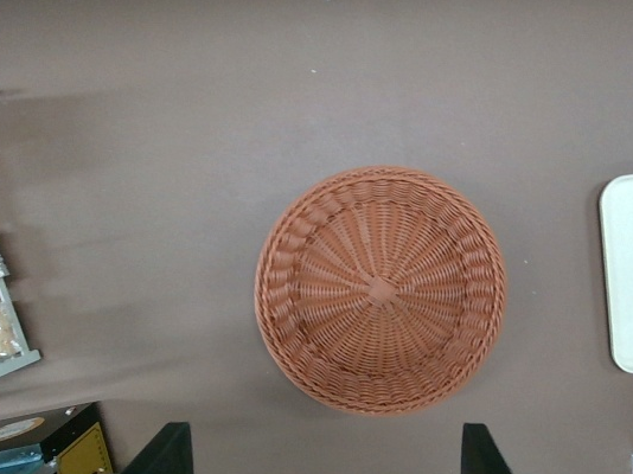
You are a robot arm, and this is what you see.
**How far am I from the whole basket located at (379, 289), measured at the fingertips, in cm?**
42.0 centimetres

